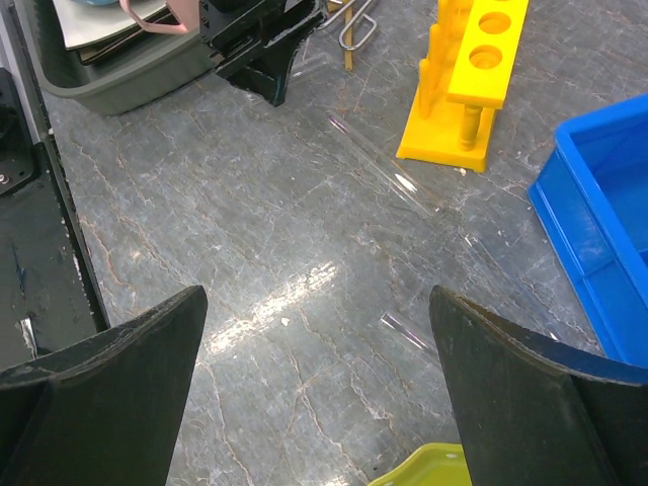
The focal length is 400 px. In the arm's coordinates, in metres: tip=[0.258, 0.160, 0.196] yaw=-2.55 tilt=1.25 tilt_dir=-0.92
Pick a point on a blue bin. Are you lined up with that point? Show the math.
Blue bin: at (588, 194)
Spot straight below the gripper: (360, 353)
Offset right in the image ≈ 0.150 m
Offset up in the image ≈ 0.080 m
Image right, in the arm's axes = (cos(yaw), sin(yaw)) = (cos(-2.55), sin(-2.55)) = (-0.830, -0.558)
Image up, in the arm's axes = (-sin(yaw), cos(yaw)) = (0.558, -0.830)
Move = offset right · image right + offset up · image up = 0.150 · (-0.830, -0.558) + 0.080 · (0.558, -0.830) = (-0.080, -0.150) m
Target = tip + move = (0.258, 0.160) + (-0.080, -0.150) = (0.178, 0.010) m
Distance to move = √((-0.080)² + (-0.150)²) = 0.170 m
Lined up (within 0.02 m)? 0.170 ≥ 0.02, so no
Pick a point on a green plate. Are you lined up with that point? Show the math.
Green plate: at (437, 465)
Spot straight below the gripper: (360, 353)
Offset right in the image ≈ 0.050 m
Offset up in the image ≈ -0.077 m
Image right, in the arm's axes = (cos(yaw), sin(yaw)) = (cos(-2.55), sin(-2.55)) = (-0.830, -0.558)
Image up, in the arm's axes = (-sin(yaw), cos(yaw)) = (0.558, -0.830)
Move = offset right · image right + offset up · image up = 0.050 · (-0.830, -0.558) + (-0.077) · (0.558, -0.830) = (-0.084, 0.036) m
Target = tip + move = (0.258, 0.160) + (-0.084, 0.036) = (0.174, 0.196) m
Distance to move = √((-0.084)² + 0.036²) = 0.091 m
Lined up (within 0.02 m)? 0.091 ≥ 0.02, so no
